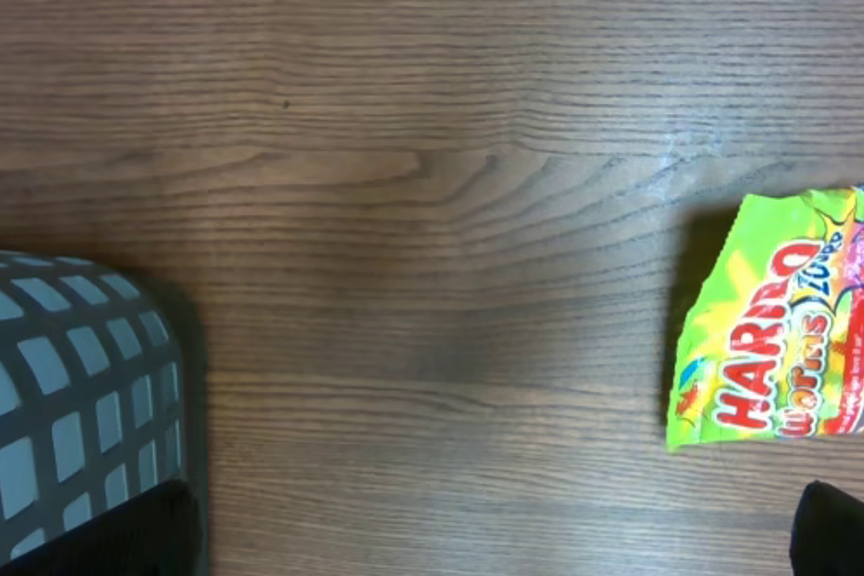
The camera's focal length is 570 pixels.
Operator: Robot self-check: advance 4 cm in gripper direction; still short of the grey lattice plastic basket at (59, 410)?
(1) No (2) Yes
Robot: (2)
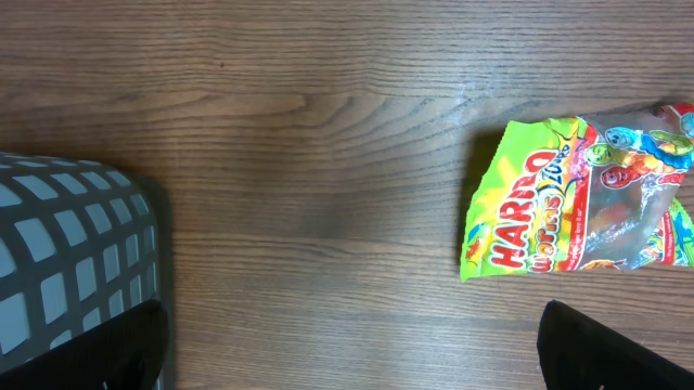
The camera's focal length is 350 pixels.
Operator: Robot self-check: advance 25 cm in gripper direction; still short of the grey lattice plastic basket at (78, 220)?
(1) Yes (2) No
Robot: (2)
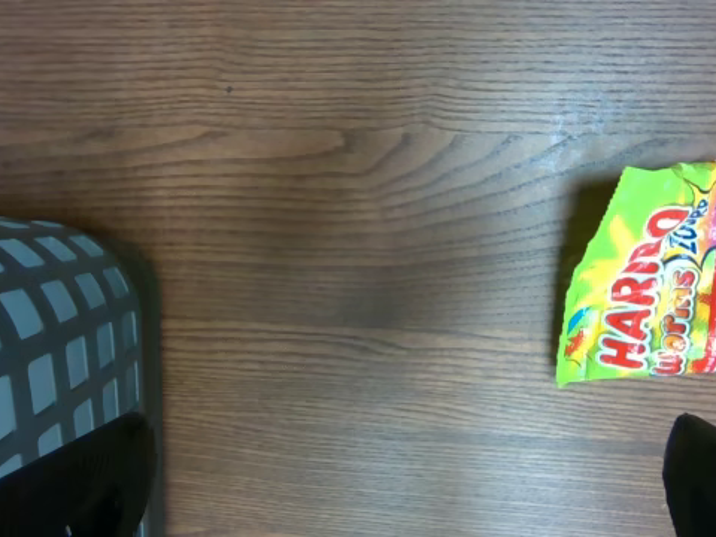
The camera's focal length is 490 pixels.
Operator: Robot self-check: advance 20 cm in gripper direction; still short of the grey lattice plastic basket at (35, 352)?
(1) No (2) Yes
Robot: (1)
